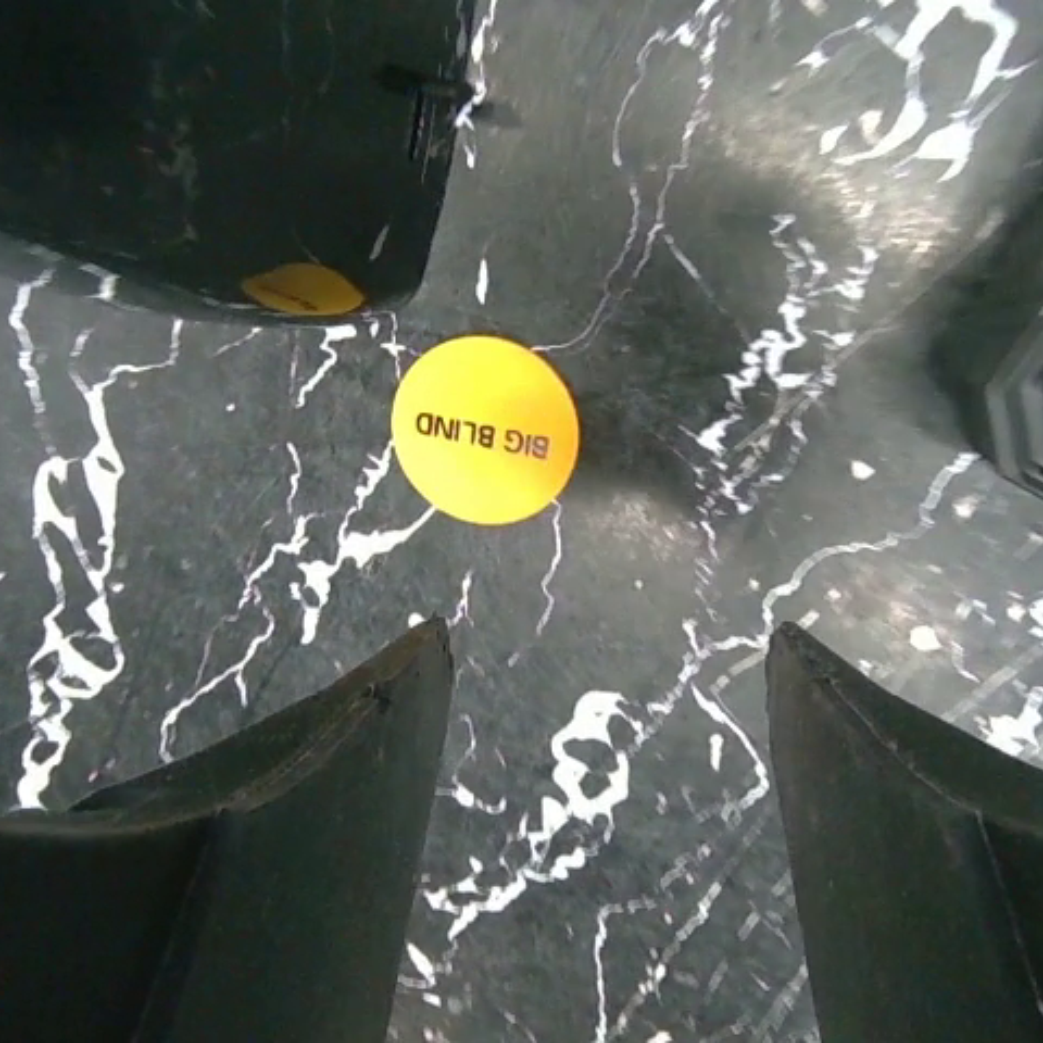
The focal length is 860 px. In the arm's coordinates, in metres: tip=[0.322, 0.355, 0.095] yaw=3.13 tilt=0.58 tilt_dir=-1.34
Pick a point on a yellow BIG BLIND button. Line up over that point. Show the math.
Yellow BIG BLIND button: at (485, 422)
Spot straight below the gripper: (651, 520)
Offset right in the picture ≈ -0.041 m
Offset up in the picture ≈ 0.026 m
Picture right, in the arm's axes = (cos(yaw), sin(yaw)) = (cos(3.13), sin(3.13)) = (-1.000, 0.012)
Picture up, in the arm's axes = (-sin(yaw), cos(yaw)) = (-0.012, -1.000)
Move = offset right × picture right + offset up × picture up = -0.041 × (-1.000, 0.012) + 0.026 × (-0.012, -1.000) = (0.041, -0.026) m
Target = tip + move = (0.322, 0.355) + (0.041, -0.026) = (0.363, 0.329) m
Distance to move = √(0.041² + (-0.026)²) = 0.049 m
Lined up already (within 0.02 m)? 0.049 ≥ 0.02, so no
